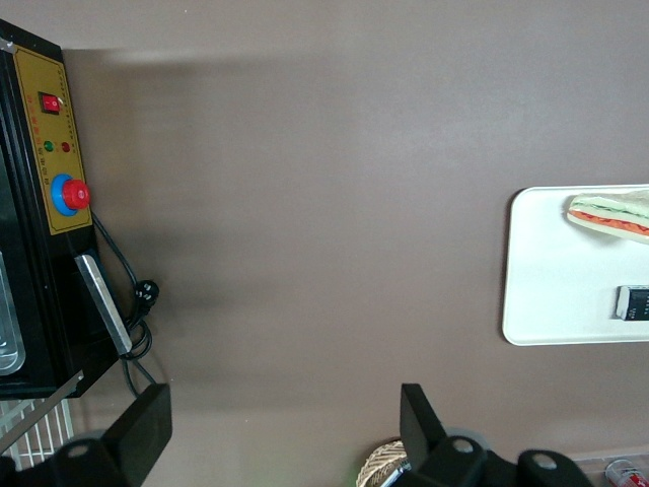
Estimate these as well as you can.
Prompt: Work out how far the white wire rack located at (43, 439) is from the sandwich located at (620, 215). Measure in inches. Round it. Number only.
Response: 37

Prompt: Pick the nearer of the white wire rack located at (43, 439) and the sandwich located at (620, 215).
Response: sandwich

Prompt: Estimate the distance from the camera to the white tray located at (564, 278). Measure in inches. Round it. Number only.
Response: 24

